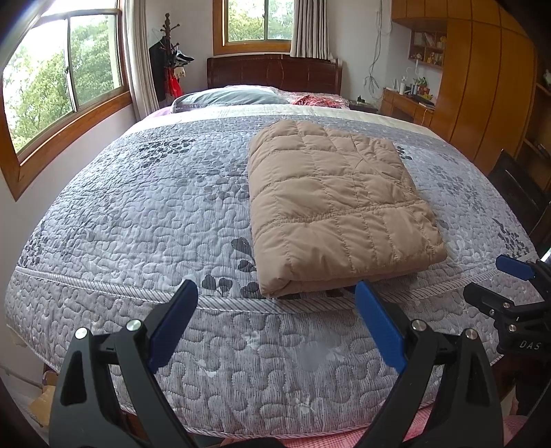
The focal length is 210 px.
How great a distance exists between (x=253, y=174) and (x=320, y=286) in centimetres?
17.4

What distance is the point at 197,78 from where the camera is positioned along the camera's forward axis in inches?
84.73

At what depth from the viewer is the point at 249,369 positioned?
16.7cm

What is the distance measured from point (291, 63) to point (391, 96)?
1.462 metres

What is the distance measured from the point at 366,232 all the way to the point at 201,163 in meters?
0.361

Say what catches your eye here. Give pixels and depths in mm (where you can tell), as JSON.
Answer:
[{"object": "wooden headboard", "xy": [274, 72], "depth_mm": 2221}, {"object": "grey leaf-patterned bedspread", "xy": [145, 214], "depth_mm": 308}, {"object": "dark chair", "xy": [517, 193]}, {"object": "red cloth", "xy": [317, 101], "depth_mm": 1589}, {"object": "tan quilted jacket", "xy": [338, 203], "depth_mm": 219}, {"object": "coat stand", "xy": [170, 59]}]

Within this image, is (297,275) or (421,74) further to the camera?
(421,74)

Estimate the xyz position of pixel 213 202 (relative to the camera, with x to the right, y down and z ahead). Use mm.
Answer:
(-102, -40, 328)

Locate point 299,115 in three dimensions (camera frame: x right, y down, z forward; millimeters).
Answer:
(80, -394, 665)

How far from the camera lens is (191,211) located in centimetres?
31.6

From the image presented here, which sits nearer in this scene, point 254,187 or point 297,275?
point 297,275

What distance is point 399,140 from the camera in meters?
0.571

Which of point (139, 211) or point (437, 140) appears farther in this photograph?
point (437, 140)

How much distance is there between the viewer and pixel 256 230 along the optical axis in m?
0.227

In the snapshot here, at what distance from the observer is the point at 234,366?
0.169m

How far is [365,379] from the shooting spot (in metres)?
0.155

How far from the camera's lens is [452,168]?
0.479 meters

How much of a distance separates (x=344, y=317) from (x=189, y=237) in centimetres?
22.8
